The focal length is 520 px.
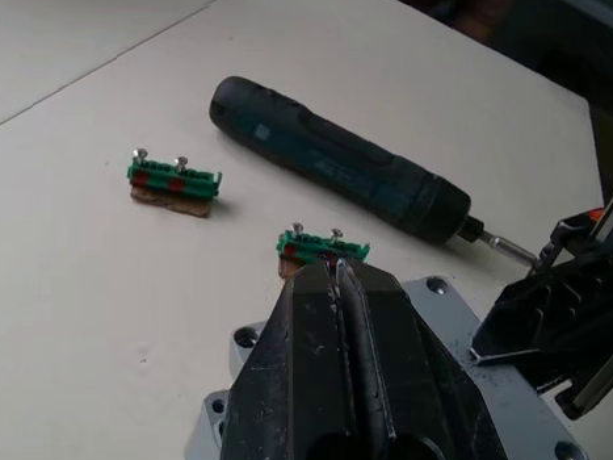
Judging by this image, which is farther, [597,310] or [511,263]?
[511,263]

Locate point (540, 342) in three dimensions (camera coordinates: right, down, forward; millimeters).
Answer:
(70, 34, 157)

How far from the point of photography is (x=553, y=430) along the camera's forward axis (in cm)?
13.7

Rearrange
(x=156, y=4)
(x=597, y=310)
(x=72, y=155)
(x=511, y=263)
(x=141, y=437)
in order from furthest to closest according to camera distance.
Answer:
(x=156, y=4) → (x=511, y=263) → (x=72, y=155) → (x=141, y=437) → (x=597, y=310)

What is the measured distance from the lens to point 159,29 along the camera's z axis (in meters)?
0.394

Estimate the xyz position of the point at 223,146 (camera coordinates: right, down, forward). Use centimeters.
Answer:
(-5.3, -5.3, 33.0)

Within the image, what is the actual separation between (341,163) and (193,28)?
0.191 meters

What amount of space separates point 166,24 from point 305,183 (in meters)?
0.184

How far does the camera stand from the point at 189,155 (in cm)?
31.3

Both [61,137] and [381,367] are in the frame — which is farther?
[61,137]

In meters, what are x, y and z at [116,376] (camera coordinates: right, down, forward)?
(-0.078, 0.060, 0.206)

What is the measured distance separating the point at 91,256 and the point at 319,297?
0.640 ft

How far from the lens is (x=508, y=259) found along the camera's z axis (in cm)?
35.5

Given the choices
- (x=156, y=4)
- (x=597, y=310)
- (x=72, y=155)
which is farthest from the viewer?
(x=156, y=4)

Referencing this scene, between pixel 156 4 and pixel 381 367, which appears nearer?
pixel 381 367

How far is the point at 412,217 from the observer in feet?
1.047

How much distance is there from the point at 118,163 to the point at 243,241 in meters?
0.084

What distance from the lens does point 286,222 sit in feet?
0.998

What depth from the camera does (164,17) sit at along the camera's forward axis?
1.334 ft

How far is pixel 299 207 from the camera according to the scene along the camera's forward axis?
12.47 inches

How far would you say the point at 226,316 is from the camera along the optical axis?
24.6 centimetres

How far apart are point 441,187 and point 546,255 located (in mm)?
133

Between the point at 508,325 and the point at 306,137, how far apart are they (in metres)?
0.187
